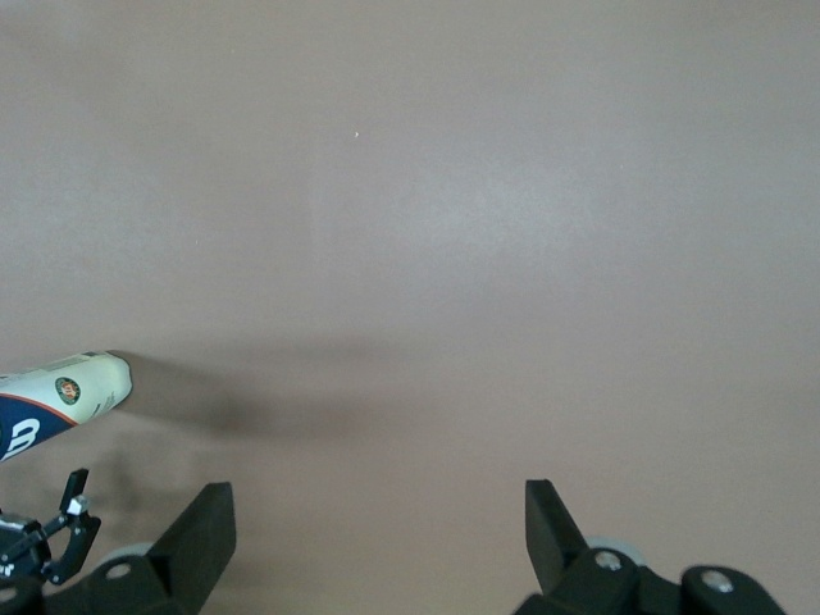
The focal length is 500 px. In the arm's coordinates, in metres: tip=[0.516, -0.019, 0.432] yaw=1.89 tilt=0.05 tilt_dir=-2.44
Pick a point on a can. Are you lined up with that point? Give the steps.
Can: pixel (58, 396)
Spot straight below the gripper: (406, 333)
Error right in the image ≈ -0.314 m
Error up in the image ≈ -0.035 m
Image right, in the arm's axes = (cos(yaw), sin(yaw)) = (cos(1.89), sin(1.89)) = (-0.314, 0.949)
Image up, in the arm's axes = (-sin(yaw), cos(yaw)) = (-0.949, -0.314)
Move = error right × image right + error up × image up = -0.314 × (-0.314, 0.949) + (-0.035) × (-0.949, -0.314) = (0.132, -0.287) m
Target = tip + move = (0.516, -0.019) + (0.132, -0.287) = (0.648, -0.306) m
Distance to move = √(0.132² + (-0.287)²) = 0.316 m
Lined up (within 0.02 m)? 0.316 ≥ 0.02, so no
